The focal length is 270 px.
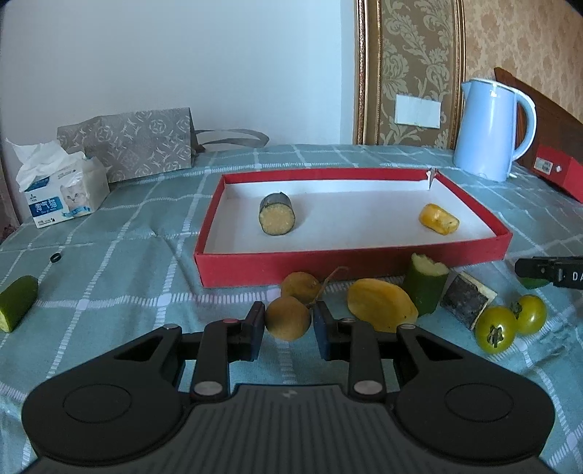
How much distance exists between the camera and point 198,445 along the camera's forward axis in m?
0.04

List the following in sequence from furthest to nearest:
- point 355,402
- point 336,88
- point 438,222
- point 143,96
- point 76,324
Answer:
point 336,88 → point 143,96 → point 438,222 → point 76,324 → point 355,402

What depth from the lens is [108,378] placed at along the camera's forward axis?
5.5 centimetres

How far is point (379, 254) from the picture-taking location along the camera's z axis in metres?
0.21

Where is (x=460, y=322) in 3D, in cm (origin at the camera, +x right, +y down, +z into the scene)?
(13.4, 6.2, 17.6)

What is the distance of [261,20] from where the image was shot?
0.57 m

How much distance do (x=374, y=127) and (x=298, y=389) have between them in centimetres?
77.6

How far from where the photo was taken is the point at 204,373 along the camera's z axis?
6.6 cm

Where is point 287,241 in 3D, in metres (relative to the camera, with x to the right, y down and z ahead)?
(-0.002, -0.002, 0.272)

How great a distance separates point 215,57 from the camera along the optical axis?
613 mm

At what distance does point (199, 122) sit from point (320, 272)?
678 millimetres

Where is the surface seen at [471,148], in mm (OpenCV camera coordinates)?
(418, -216, 497)

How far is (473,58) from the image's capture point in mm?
646

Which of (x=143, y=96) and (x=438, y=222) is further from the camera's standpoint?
(x=143, y=96)

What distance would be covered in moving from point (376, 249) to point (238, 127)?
0.67 metres

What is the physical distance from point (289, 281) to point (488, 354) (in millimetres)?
161

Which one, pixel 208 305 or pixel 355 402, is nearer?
pixel 355 402

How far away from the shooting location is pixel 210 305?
0.20 m

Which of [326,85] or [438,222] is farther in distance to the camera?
[326,85]

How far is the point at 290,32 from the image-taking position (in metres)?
0.61

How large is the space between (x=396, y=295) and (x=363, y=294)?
0.077ft

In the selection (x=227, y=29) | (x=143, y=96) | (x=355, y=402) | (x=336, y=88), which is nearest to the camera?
(x=355, y=402)

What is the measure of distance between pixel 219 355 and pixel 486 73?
1.20 metres
